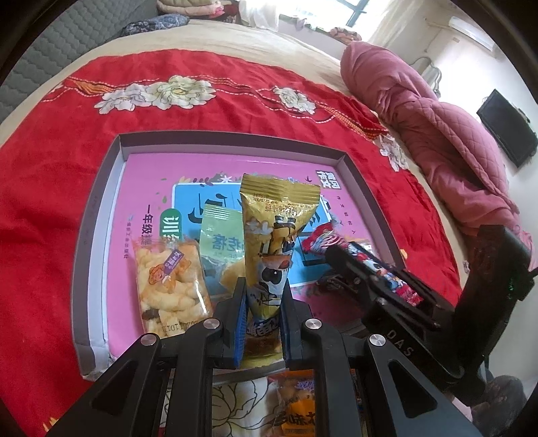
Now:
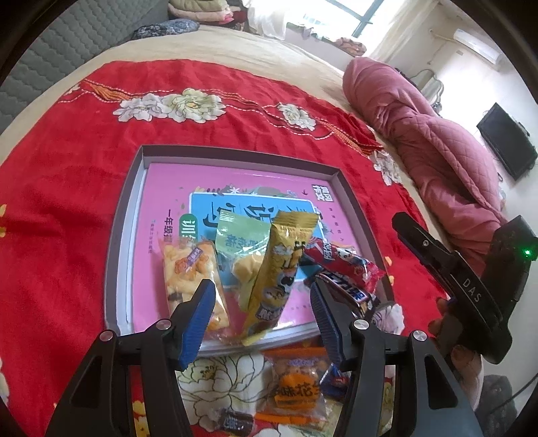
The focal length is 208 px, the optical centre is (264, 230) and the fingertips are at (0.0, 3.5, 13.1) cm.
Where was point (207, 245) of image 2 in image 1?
[190, 247]
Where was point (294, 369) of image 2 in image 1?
[304, 394]
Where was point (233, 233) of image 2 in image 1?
[222, 233]
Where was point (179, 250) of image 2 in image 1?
[156, 255]
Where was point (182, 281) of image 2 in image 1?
[158, 294]
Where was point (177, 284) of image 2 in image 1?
[152, 298]
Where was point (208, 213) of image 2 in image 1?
[195, 207]
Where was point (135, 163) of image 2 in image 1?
[111, 154]
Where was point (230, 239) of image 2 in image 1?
[219, 240]
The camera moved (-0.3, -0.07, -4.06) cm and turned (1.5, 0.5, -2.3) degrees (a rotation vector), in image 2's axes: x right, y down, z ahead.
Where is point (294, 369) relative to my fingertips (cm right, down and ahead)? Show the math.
Same point in image 1: (304, 394)
Lens distortion: too large to triangulate
Depth by eye ≈ 14.7 cm
Right of the camera ≈ 2.5 cm
Down from the camera ≈ 11.9 cm
Offset = (right, down, depth) − fingertips = (2.5, 11.9, 14.7) − (0.0, 3.5, 13.1) = (2.5, 8.4, 1.6) cm
If I closed now, would that point be between the fingertips? no
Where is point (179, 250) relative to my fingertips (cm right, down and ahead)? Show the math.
Same point in image 1: (156, 255)
Lens distortion: too large to triangulate
Depth by eye ≈ 16.2 cm
Right of the camera ≈ -7.1 cm
Down from the camera ≈ 1.7 cm
Offset = (right, down, depth) − fingertips = (-7.1, 1.7, 16.2) − (0.0, 3.5, 13.1) = (-7.1, -1.8, 3.1) cm
If I closed now, would that point be between the fingertips? no
